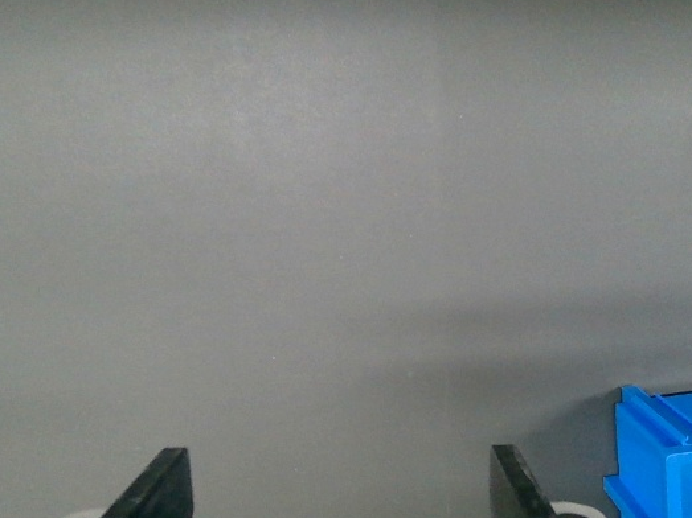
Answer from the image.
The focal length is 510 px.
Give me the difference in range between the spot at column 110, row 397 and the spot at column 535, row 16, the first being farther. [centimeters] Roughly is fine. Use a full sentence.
Relative to the spot at column 535, row 16, the spot at column 110, row 397 is further back by 9 cm.
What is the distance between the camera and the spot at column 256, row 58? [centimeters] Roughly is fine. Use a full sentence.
The distance between the lens and the spot at column 256, row 58 is 55 cm.
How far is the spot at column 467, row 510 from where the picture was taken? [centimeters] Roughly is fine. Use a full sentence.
The range from the camera to the spot at column 467, row 510 is 60 cm.
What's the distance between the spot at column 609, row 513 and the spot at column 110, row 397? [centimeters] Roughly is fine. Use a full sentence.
A string stretched from the spot at column 609, row 513 to the spot at column 110, row 397 would measure 62 cm.
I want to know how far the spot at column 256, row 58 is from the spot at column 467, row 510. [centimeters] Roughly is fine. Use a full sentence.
The distance from the spot at column 256, row 58 to the spot at column 467, row 510 is 57 cm.
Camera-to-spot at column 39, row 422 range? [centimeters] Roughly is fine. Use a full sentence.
Measured from the camera, the spot at column 39, row 422 is 62 cm away.
